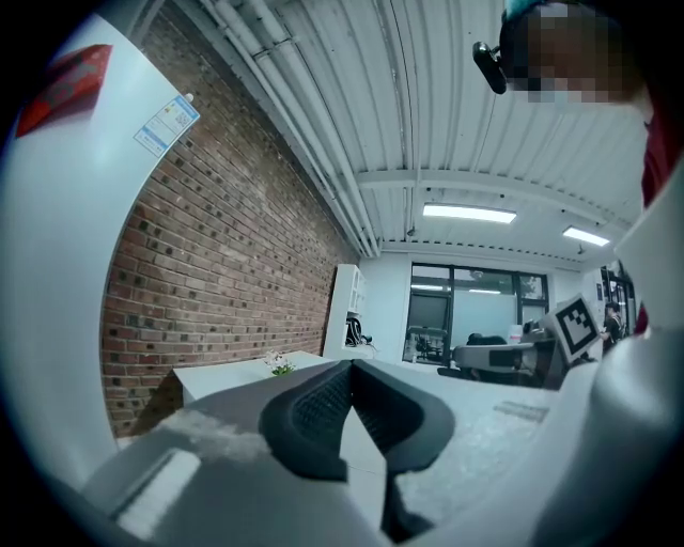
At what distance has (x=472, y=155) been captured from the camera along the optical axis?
3.860 ft

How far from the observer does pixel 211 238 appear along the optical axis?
0.725 m

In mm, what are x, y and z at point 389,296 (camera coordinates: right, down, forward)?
(858, 395, 3084)

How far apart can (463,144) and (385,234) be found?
2106mm

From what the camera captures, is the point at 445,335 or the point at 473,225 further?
the point at 445,335

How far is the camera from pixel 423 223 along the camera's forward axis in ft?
8.356

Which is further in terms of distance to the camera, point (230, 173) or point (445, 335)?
point (445, 335)

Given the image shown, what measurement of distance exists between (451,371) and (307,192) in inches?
125.50

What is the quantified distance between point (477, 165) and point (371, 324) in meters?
2.915

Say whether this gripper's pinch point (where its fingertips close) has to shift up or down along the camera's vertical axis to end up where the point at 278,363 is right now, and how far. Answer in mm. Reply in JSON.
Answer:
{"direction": "down", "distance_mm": 404}

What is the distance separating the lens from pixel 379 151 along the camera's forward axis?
57.68 inches

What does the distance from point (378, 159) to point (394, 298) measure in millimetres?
2371

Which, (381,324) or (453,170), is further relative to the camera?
(381,324)

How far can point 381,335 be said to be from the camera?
9.514ft

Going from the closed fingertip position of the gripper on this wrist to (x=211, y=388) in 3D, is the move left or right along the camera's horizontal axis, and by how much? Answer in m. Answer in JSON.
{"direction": "left", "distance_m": 0.621}

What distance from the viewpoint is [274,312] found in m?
1.241

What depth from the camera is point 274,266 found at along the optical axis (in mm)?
1215

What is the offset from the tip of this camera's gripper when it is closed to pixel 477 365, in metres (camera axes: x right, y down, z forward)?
(0.141, 0.049, 0.029)

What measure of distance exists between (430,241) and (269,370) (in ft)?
11.011

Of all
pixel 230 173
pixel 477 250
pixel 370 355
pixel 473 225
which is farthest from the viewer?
pixel 477 250

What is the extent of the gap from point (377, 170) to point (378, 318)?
2473 millimetres

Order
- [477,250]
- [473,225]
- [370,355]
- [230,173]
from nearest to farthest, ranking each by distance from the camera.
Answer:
[230,173] < [370,355] < [473,225] < [477,250]

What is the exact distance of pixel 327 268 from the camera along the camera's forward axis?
6.895ft

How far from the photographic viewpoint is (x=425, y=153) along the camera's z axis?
134.1 centimetres

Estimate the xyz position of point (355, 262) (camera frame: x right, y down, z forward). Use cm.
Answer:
(19.4, -28.6, 323.6)

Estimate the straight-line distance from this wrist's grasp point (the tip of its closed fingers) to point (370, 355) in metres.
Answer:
2.113

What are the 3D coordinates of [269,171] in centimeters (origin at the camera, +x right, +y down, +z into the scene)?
(-58.2, -80.7, 104.1)
